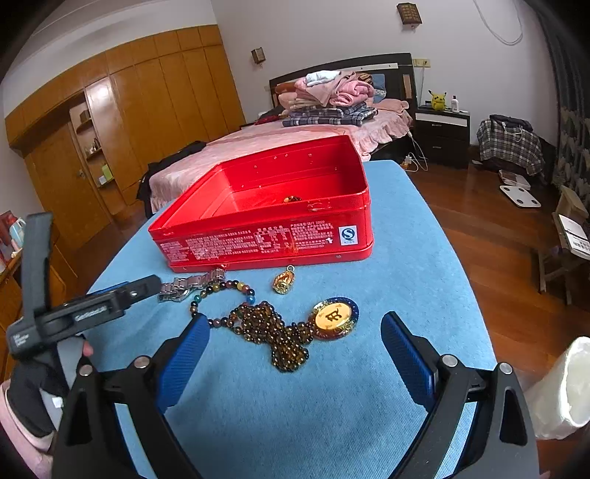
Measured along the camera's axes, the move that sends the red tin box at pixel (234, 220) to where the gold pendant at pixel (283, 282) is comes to 44mm right, 54mm down and 0mm forward.
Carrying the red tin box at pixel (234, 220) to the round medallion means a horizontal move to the right in the frame.
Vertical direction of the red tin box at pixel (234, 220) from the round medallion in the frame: up
